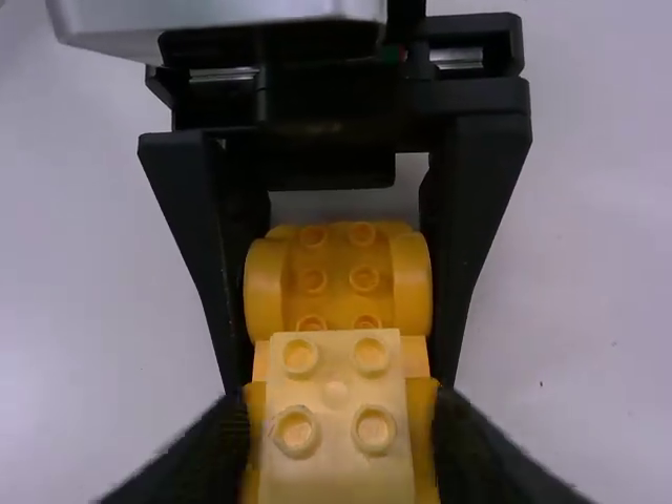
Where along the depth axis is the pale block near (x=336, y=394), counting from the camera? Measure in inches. 3.5
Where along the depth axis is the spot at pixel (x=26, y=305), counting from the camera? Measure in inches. 6.4
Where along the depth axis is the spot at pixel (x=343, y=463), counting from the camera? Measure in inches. 3.2
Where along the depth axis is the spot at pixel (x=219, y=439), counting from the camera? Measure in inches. 2.8
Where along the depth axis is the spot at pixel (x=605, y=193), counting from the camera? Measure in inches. 6.8
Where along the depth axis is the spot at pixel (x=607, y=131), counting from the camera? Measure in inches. 7.5
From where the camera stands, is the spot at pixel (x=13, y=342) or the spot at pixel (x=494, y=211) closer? spot at pixel (x=494, y=211)
